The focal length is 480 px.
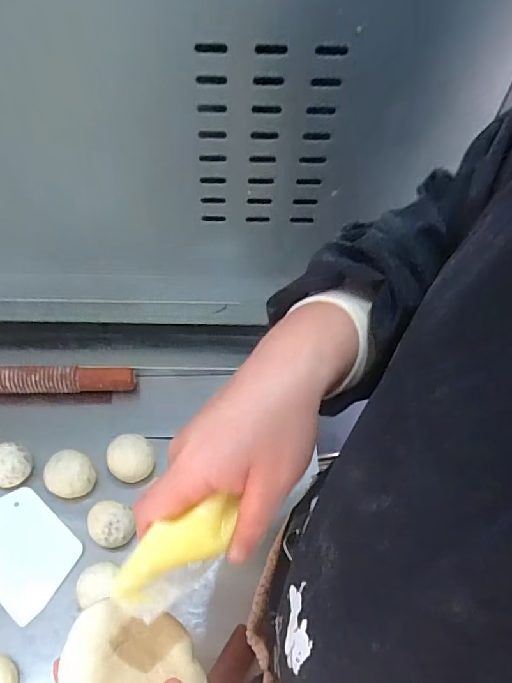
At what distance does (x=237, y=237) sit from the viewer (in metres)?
0.567

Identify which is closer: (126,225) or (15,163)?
(15,163)

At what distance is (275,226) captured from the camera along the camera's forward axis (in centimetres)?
55.2

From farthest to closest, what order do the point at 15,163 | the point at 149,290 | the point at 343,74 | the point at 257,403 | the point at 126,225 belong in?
the point at 149,290 > the point at 126,225 > the point at 15,163 > the point at 343,74 > the point at 257,403

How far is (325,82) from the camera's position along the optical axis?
45.9 centimetres

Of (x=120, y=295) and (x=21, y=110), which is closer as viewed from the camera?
(x=21, y=110)

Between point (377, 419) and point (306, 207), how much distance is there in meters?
0.359

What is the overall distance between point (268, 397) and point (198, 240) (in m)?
0.345

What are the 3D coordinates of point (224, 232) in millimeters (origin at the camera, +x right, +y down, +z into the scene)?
(-37, -100, 560)

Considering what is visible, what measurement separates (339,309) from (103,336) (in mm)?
463

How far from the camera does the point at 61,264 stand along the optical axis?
0.592 meters

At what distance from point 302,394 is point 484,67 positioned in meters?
0.388

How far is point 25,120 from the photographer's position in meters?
0.480

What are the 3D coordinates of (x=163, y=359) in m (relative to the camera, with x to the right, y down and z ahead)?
(-0.132, 0.037, 0.680)

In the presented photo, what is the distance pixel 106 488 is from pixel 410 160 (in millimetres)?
474

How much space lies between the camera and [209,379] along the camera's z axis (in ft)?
2.199

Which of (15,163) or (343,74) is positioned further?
(15,163)

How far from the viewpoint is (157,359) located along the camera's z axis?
2.240 feet

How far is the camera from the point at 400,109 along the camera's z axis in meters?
0.501

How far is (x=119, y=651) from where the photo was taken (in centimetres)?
22.3

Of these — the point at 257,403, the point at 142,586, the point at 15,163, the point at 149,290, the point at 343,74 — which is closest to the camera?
the point at 142,586

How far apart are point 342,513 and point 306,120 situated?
14.52 inches

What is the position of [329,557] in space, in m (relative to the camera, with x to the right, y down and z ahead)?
(0.034, 0.102, 0.206)
